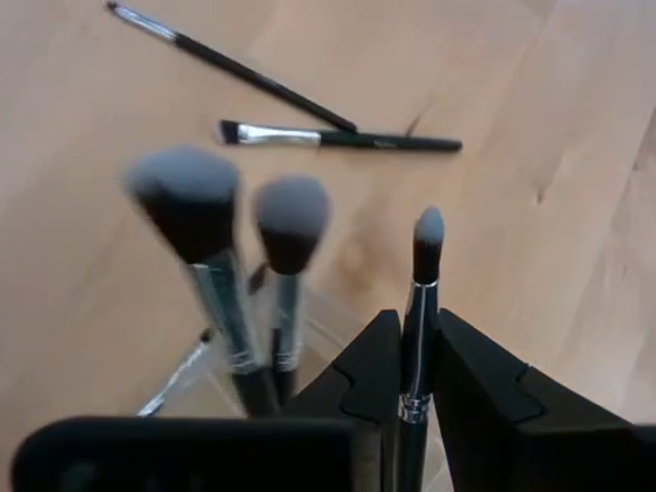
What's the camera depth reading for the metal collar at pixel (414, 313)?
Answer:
9.5 centimetres
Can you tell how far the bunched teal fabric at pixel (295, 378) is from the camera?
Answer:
I don't see a bunched teal fabric.
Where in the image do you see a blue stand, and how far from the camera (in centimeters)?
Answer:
I can't find the blue stand in this picture.
